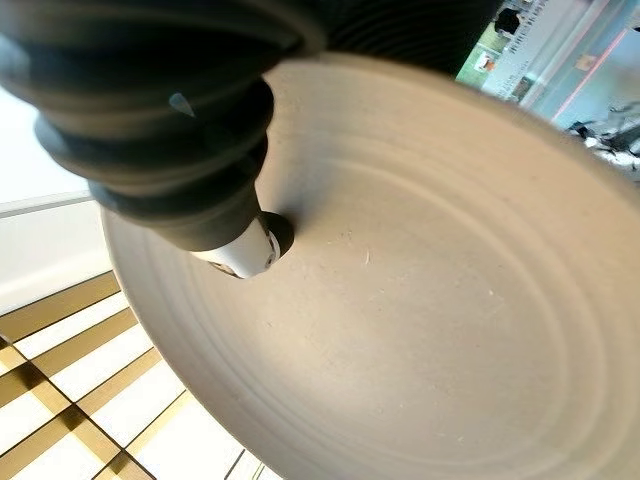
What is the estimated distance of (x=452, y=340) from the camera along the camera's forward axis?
106 mm

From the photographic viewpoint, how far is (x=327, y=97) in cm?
7.9

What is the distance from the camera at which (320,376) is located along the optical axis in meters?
0.155

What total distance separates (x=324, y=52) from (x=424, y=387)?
0.119m

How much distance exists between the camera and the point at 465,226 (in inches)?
3.21

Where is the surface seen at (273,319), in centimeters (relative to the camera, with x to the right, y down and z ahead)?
(-1.5, 3.0, 14.7)

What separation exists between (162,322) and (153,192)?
123 millimetres

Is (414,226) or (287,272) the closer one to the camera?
(414,226)

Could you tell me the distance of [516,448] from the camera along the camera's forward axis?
0.109 meters

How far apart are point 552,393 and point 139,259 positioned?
0.160 meters

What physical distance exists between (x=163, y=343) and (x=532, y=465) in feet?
0.553

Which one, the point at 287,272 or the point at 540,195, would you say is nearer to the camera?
the point at 540,195

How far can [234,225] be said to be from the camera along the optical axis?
0.257 ft

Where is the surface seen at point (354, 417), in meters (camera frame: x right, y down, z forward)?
(0.025, 0.081, 0.157)

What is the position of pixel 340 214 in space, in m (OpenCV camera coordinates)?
(0.012, -0.013, 0.104)

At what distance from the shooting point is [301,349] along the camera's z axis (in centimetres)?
15.0

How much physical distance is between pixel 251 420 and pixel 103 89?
0.627 feet

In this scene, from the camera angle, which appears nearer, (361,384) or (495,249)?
(495,249)

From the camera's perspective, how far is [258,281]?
0.450 ft

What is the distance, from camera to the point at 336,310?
0.419 ft

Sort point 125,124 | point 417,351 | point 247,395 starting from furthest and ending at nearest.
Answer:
point 247,395 → point 417,351 → point 125,124

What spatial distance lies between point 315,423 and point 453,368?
9.5cm

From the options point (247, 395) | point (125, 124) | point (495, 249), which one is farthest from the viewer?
point (247, 395)
